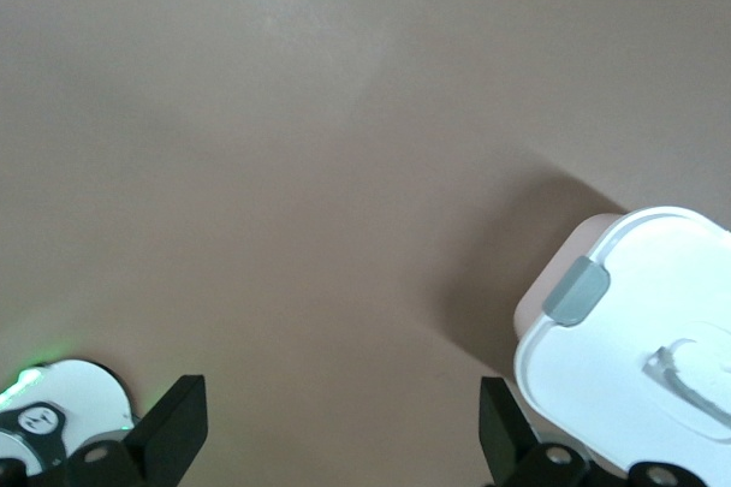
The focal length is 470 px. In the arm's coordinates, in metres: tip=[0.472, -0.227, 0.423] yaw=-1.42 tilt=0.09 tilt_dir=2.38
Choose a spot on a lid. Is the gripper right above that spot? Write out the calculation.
Lid: pixel (634, 358)
Spot straight below the gripper: (388, 225)
Offset right in the picture ≈ 0.237 m
Offset up in the picture ≈ -0.107 m
Picture right, in the arm's axes = (cos(yaw), sin(yaw)) = (cos(-1.42), sin(-1.42)) = (0.150, -0.989)
Picture up, in the arm's axes = (-sin(yaw), cos(yaw)) = (0.989, 0.150)
Move = offset right × picture right + offset up × picture up = 0.237 × (0.150, -0.989) + (-0.107) × (0.989, 0.150) = (-0.070, -0.250) m
Goal = tip + move = (0.472, -0.227) + (-0.070, -0.250) = (0.402, -0.477) m
Length of the move = √((-0.070)² + (-0.250)²) = 0.260 m
Lined up (within 0.02 m)? 0.260 ≥ 0.02, so no
